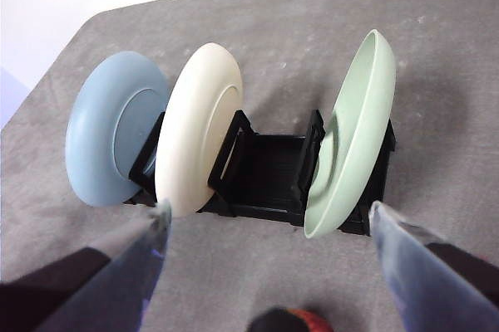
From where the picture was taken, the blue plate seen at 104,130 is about 41.8 cm away.
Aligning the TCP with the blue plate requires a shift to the left.
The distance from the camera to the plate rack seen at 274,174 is 47.2 cm.
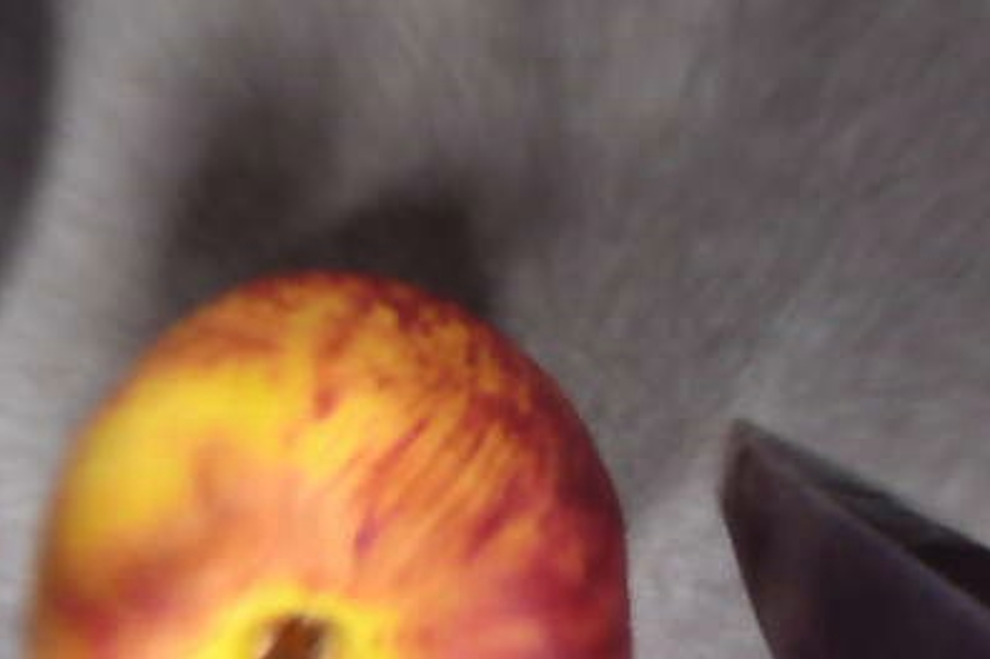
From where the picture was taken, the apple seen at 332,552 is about 10.9 cm away.
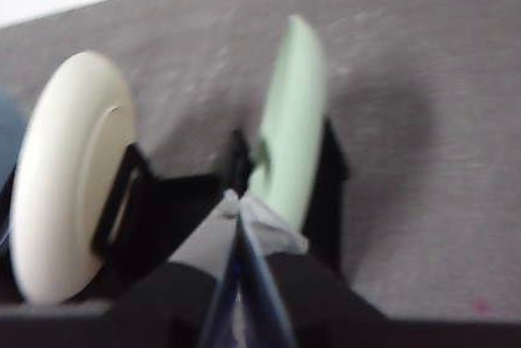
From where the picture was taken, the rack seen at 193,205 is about 51.0 cm away.
